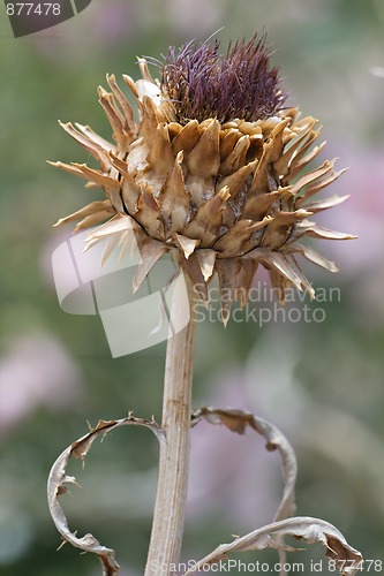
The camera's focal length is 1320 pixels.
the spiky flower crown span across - 10 cm.
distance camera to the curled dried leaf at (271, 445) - 48 cm.
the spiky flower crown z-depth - 42 cm.
